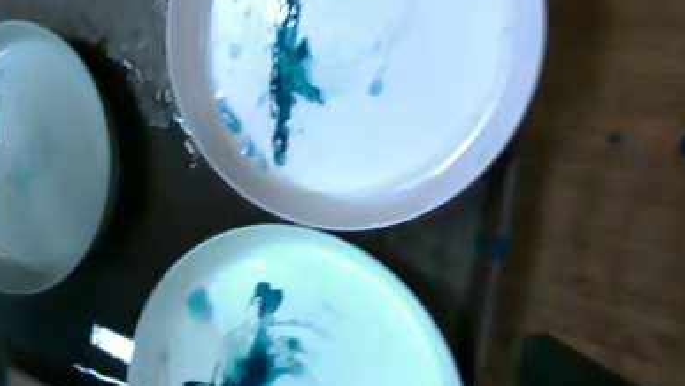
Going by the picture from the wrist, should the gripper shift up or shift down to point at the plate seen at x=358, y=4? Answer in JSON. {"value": "up"}
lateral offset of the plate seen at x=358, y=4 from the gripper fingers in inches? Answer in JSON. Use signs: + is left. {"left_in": -1.8}
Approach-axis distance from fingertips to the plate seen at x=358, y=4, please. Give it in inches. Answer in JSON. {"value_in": 8.5}
